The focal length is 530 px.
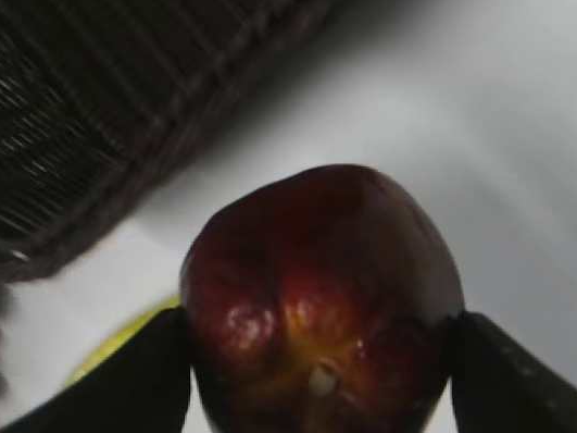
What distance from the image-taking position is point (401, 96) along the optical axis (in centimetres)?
29.2

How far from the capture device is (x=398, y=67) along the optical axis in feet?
0.959

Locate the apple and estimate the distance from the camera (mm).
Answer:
[321, 323], 99 mm

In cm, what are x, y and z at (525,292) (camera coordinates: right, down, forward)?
(12.2, 3.9, 27.3)

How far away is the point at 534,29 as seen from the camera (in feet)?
0.892

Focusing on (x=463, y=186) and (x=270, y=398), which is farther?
(x=463, y=186)

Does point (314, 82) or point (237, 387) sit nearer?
point (237, 387)

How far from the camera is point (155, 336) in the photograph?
10.3 cm

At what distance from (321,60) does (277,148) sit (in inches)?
2.22

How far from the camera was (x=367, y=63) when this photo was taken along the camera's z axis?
29.7cm

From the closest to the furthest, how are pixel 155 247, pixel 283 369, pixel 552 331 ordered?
1. pixel 283 369
2. pixel 552 331
3. pixel 155 247

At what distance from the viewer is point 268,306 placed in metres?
0.100

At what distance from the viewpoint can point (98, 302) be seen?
13.57 inches

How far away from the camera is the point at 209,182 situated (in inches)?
12.84

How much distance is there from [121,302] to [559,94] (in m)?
0.278

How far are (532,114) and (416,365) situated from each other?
0.214m

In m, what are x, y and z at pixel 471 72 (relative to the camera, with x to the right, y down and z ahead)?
(0.098, -0.077, 0.281)
